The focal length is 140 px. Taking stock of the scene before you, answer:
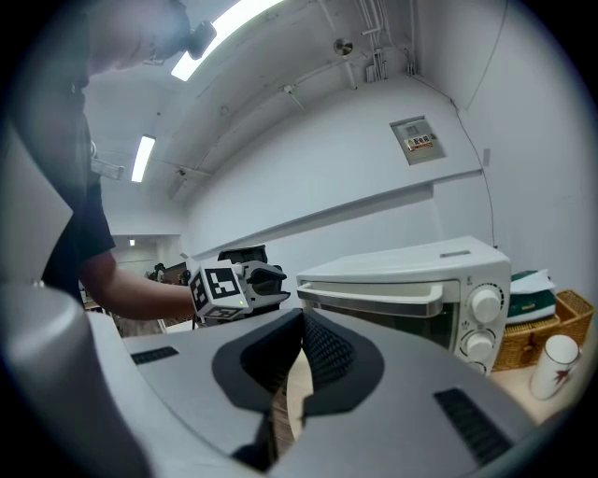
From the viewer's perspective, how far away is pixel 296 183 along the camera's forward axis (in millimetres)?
1707

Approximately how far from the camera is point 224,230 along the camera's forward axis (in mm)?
2384

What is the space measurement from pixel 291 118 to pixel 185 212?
3.542 meters

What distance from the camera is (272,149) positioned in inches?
72.99

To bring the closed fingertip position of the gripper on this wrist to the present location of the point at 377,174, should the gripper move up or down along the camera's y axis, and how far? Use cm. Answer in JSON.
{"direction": "up", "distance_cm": 73.2}

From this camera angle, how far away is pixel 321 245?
5.580 feet

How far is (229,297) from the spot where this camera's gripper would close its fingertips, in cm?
13.9

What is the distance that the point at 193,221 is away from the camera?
9.670ft

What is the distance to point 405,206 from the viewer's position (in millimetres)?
1264

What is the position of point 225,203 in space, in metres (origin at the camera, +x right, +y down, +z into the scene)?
(-1.396, -0.645, 2.347)

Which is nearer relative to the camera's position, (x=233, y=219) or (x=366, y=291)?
(x=366, y=291)

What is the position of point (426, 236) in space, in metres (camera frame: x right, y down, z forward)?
(1.283, -0.027, 1.174)

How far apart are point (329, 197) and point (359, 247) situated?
2.161 feet

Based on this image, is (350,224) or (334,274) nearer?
(334,274)

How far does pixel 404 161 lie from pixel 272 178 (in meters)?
1.632

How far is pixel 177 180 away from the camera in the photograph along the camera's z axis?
250.9 centimetres

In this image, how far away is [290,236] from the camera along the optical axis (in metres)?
1.892

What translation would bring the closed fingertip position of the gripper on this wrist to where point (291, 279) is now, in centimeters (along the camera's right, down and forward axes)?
(-13.3, 50.9, 179.9)

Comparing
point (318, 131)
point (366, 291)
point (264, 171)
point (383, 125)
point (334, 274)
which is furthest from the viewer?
point (264, 171)

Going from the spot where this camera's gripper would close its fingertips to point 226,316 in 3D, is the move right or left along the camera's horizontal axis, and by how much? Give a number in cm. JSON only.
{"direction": "left", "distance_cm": 11.9}

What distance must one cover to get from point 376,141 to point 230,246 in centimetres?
271.4

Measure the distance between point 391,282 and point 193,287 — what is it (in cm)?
31.8

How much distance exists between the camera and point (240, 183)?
85.10 inches

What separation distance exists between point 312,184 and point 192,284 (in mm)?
1625

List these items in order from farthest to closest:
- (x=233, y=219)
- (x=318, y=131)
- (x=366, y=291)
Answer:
(x=233, y=219)
(x=318, y=131)
(x=366, y=291)

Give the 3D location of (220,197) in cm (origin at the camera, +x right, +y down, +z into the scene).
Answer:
(-154.7, -79.9, 241.1)

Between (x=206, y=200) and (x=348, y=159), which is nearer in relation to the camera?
(x=348, y=159)
